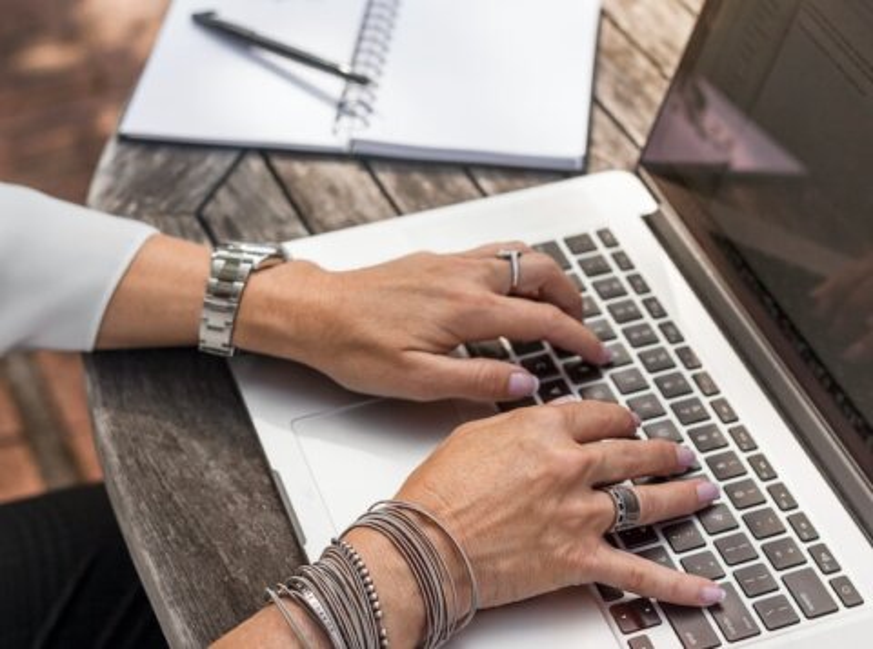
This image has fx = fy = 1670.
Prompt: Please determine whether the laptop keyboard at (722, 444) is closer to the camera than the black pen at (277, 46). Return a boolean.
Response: True

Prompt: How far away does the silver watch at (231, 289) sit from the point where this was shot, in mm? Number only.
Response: 972

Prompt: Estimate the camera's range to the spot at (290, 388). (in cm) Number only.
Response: 95.7

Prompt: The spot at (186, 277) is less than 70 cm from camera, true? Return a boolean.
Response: False

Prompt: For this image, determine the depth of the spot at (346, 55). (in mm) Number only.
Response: 1113

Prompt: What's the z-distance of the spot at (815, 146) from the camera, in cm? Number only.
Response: 91.9

